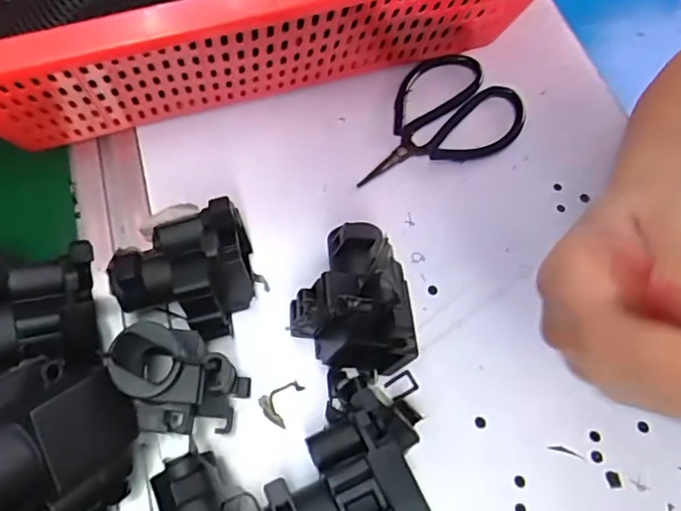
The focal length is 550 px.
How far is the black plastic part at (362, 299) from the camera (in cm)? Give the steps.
Opposite edges: (359, 222), (359, 373)
Physical size ≈ 7.4 cm
Apparent size = 373 − 222 = 151 px
Distance from the camera = focal length × physical size ÷ apparent size = 550 × 7.4 ÷ 151 = 27.0 cm
